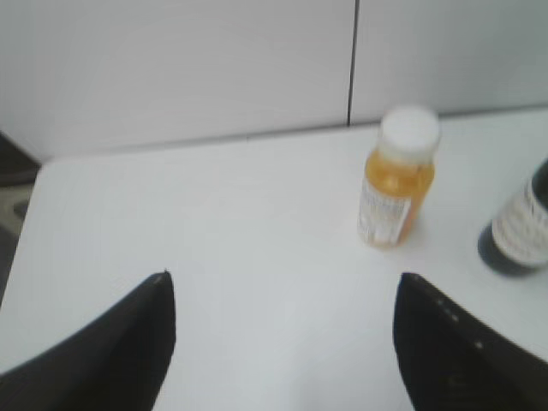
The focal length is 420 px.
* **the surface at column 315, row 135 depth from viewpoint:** 504 millimeters
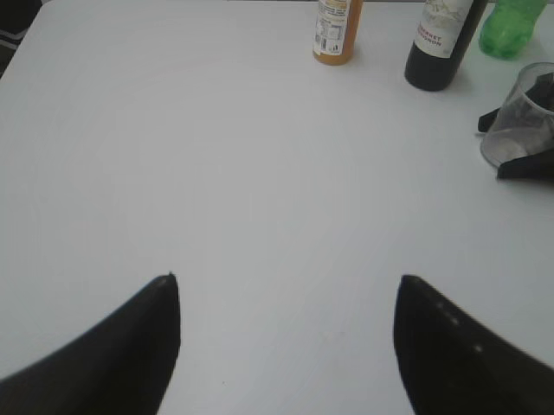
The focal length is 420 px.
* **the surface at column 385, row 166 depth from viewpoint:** 441 millimeters
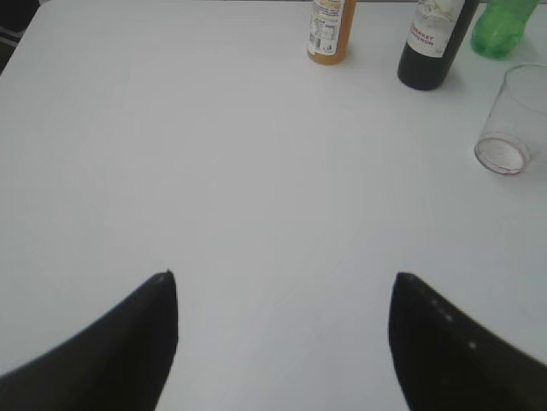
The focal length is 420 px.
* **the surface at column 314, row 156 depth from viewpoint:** 448 millimeters
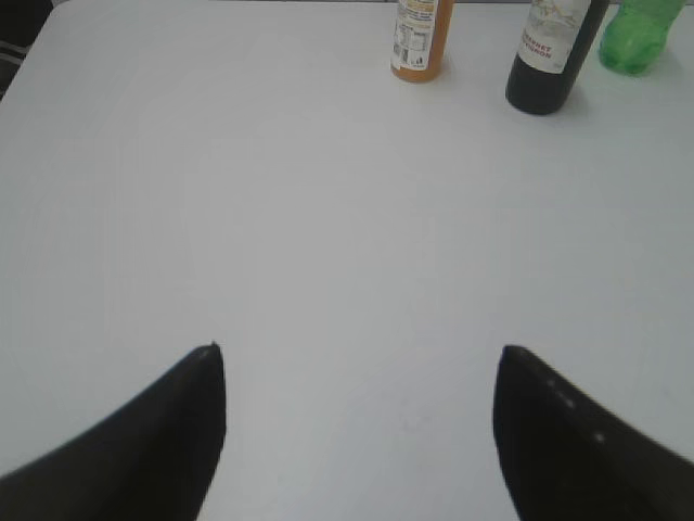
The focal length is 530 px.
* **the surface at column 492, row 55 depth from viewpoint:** 596 millimeters
